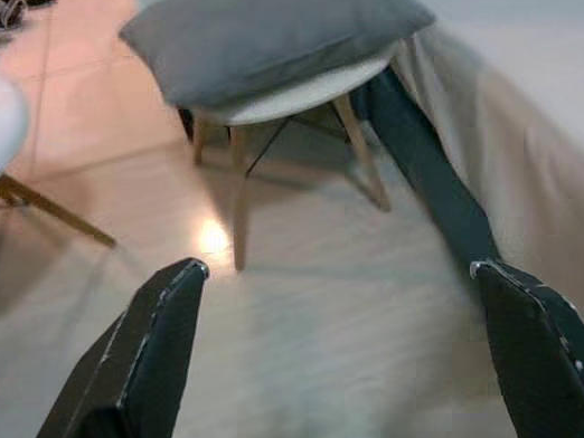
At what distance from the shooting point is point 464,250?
85.0 cm

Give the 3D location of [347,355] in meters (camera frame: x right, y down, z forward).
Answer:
(0.098, 0.246, 0.816)

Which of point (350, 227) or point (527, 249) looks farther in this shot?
point (350, 227)

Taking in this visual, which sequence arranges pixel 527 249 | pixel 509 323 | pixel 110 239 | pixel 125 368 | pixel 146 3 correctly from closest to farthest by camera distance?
pixel 125 368 → pixel 509 323 → pixel 527 249 → pixel 146 3 → pixel 110 239

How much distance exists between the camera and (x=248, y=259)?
3.155ft

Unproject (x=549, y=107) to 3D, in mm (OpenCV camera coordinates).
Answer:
(298, -129, 515)

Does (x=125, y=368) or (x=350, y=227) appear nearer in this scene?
(x=125, y=368)

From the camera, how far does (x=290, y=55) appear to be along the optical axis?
0.619 metres

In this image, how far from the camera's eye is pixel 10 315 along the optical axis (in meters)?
0.972

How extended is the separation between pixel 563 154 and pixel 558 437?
50.8 centimetres

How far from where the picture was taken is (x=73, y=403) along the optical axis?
0.067 metres

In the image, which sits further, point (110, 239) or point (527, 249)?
point (110, 239)

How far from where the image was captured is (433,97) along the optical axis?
0.710 metres

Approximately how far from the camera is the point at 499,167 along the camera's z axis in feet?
1.950

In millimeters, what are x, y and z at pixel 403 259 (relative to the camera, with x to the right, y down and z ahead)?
(220, 82, 902)

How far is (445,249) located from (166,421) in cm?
88.3

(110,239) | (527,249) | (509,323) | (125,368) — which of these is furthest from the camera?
(110,239)

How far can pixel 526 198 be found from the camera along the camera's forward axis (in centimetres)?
56.4

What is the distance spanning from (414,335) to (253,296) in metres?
0.316

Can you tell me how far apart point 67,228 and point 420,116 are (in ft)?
2.736

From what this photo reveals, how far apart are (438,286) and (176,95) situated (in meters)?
0.579

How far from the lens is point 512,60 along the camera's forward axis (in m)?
0.572

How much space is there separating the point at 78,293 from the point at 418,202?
746mm
